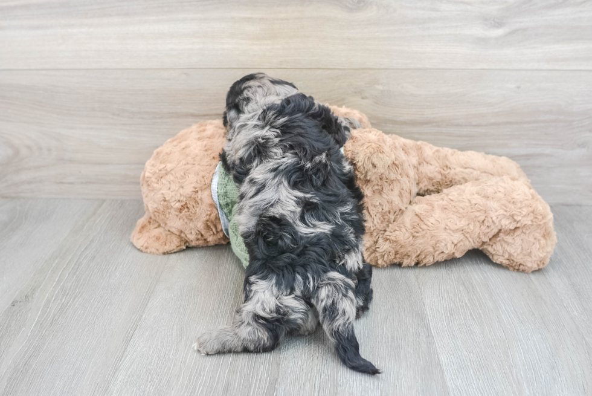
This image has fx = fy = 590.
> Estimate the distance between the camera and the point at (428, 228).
Roughly 64.4 cm.
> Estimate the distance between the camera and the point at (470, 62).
Roughly 70.0 cm.
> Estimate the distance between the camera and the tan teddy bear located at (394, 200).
Roughly 64.8 cm.
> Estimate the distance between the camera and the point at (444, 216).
Roughly 64.6 cm.
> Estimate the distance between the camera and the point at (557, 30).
Roughly 68.2 cm.
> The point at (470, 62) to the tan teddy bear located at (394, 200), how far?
Roughly 19.8 cm.
